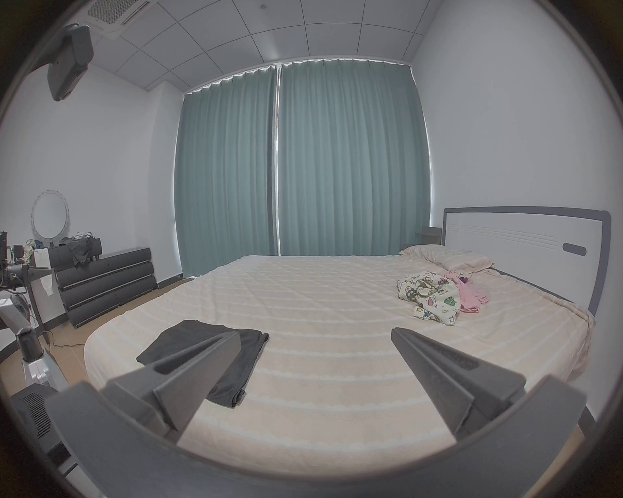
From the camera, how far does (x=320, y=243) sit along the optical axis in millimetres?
1895

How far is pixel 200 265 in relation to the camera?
2.142m

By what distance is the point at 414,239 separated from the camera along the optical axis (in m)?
1.822

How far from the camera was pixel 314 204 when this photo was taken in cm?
182.0

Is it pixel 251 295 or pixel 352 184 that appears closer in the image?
pixel 251 295

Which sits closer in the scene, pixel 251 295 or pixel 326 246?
pixel 251 295

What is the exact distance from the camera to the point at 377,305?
24.66 inches

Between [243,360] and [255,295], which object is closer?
[243,360]

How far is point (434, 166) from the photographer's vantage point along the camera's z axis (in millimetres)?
1499

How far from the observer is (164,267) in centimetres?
180.5

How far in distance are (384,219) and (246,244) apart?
5.499 feet

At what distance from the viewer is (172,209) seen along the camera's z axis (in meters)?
1.929

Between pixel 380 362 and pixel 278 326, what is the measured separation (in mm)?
323

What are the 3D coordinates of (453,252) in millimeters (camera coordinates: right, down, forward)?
(1094, 23, 1052)

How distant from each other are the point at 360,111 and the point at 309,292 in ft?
6.720

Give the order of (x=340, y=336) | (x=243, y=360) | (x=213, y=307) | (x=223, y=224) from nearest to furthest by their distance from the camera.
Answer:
(x=243, y=360) < (x=340, y=336) < (x=213, y=307) < (x=223, y=224)

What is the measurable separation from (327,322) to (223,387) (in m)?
0.365

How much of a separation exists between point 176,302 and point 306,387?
0.681 meters

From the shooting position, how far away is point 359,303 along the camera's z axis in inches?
25.67

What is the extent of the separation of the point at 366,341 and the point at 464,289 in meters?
0.491

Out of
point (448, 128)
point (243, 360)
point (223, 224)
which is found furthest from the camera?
point (223, 224)

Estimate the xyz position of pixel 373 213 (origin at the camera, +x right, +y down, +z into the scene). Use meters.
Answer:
(0.694, -0.398, 1.780)

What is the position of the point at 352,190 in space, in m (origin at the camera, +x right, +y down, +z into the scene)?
(0.456, -0.636, 1.753)
